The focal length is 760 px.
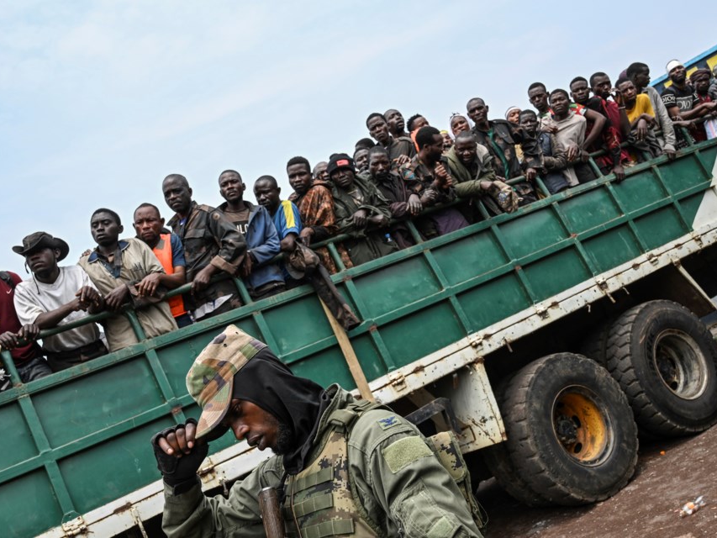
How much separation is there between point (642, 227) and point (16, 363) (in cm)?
475

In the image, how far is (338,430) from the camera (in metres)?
2.12

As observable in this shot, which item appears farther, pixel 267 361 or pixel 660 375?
pixel 660 375

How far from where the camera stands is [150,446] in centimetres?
384

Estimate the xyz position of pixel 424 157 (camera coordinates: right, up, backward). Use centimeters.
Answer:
(53, 89, -609)

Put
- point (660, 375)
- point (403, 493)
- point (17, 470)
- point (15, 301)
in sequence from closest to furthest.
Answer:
point (403, 493)
point (17, 470)
point (15, 301)
point (660, 375)

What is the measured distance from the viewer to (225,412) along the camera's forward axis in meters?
2.08

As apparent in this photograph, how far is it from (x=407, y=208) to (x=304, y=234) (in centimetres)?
81

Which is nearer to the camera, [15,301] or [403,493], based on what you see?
[403,493]

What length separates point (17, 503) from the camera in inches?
137

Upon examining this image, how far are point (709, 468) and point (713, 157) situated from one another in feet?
11.1

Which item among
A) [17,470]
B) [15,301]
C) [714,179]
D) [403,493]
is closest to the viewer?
[403,493]

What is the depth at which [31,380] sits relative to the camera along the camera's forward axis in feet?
12.6

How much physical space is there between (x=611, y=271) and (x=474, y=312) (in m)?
1.40

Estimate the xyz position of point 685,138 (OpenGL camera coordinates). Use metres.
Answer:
(3.14, 1.25, -7.33)

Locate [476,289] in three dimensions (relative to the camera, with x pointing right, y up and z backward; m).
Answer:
(0.80, -0.14, -5.21)

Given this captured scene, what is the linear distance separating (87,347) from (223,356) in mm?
2234

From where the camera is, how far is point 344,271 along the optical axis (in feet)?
15.5

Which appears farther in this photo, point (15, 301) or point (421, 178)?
point (421, 178)

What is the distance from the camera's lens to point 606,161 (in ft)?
22.3

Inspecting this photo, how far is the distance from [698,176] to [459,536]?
596cm

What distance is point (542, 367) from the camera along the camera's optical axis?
5014 millimetres

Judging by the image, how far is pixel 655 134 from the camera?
7.16 m
